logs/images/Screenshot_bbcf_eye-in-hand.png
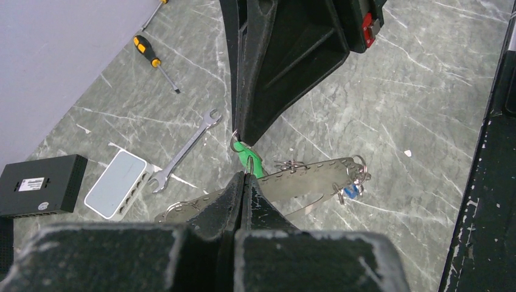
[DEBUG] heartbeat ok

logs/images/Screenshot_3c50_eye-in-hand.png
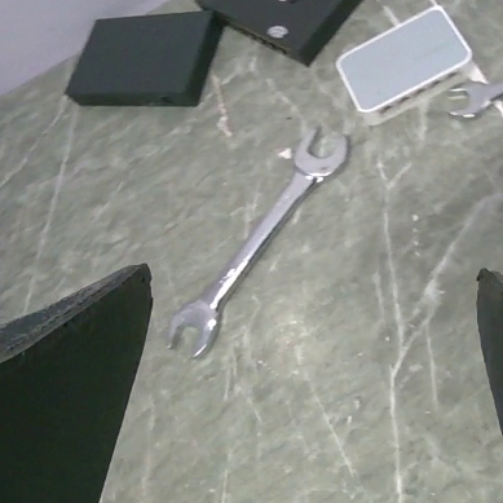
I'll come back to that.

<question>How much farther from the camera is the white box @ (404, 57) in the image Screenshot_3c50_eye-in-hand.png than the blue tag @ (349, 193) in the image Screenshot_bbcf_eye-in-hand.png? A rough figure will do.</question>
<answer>13 cm</answer>
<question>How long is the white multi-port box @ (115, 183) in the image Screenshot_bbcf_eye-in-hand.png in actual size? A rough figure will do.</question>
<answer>10 cm</answer>
